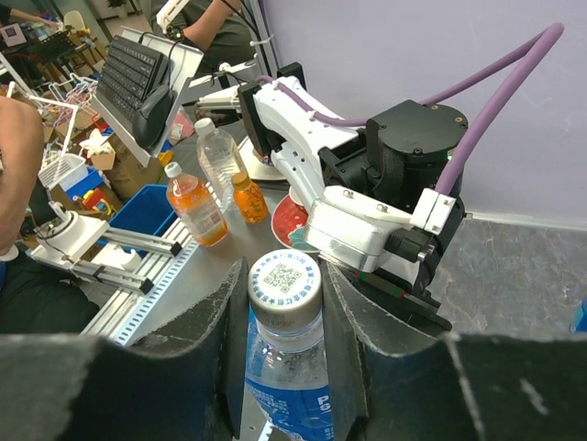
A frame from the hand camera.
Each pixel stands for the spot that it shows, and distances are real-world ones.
Question: Please estimate how far pixel (245, 43) lies from pixel (78, 65).
Answer: 3476 mm.

Question: In this picture, how far from the camera is pixel (245, 43)?
Answer: 1553 mm.

Question: Calculate the distance from pixel (117, 151) to pixel (347, 173).
Answer: 2363 mm.

Question: Pixel (117, 151) is it farther from camera than pixel (78, 65)? Reply YES or NO.
Answer: NO.

Question: How far is pixel (419, 203) located from pixel (62, 315)?
Answer: 905 mm.

